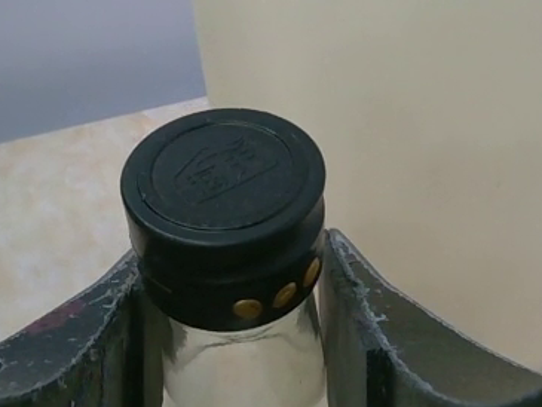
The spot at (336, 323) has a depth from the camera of 11.2 cm.
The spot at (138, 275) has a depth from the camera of 11.2 cm.
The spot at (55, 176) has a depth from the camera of 46.3 cm.
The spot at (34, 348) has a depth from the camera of 8.3 cm.
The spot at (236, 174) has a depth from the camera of 9.6 cm.
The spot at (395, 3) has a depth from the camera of 14.8 cm.
